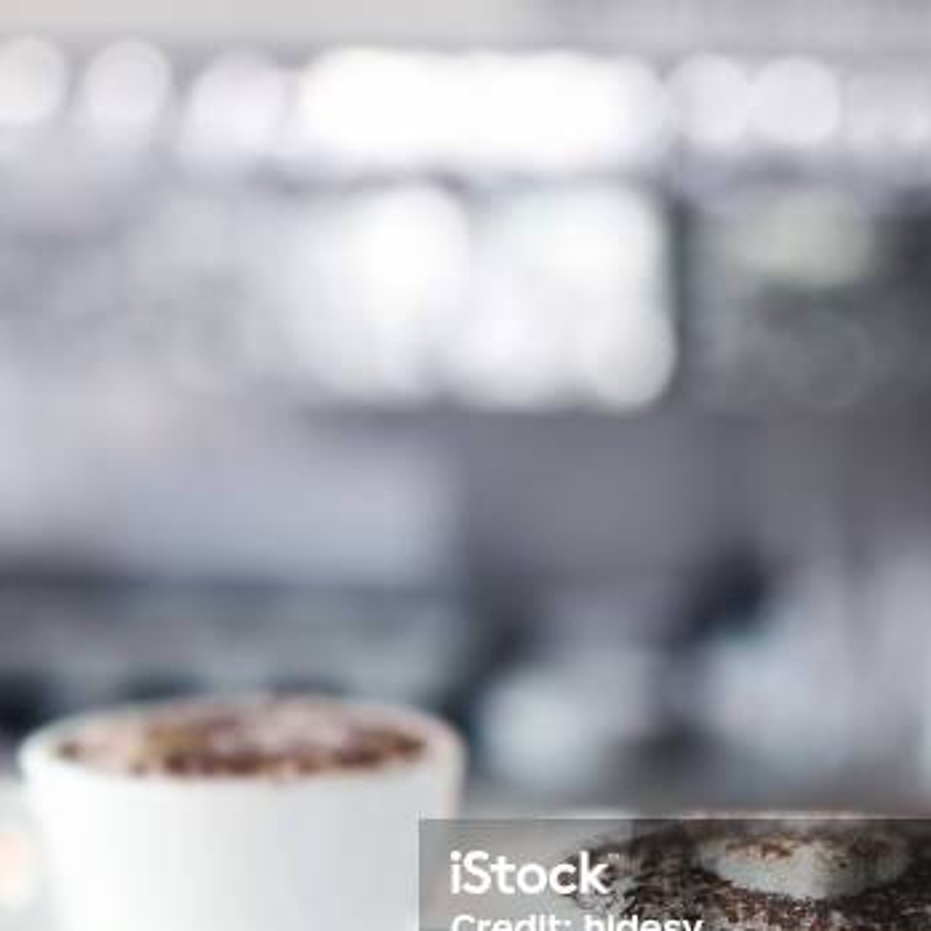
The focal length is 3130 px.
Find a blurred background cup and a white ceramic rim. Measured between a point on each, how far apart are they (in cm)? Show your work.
Blurred background cup: pixel (236, 913), depth: about 63.2 cm
White ceramic rim: pixel (406, 718), depth: about 69.3 cm
Difference in the image plane: about 4.9 cm
Depth difference = 69.3 - 63.2 = 6.1 cm
Straight-line distance = sqrt(difference in the image plane^2 + depth difference^2) = sqrt(4.9^2 + 6.1^2) = 7.8 cm
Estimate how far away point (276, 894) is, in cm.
63.1
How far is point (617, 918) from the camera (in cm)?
52.0
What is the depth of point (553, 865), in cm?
54.3
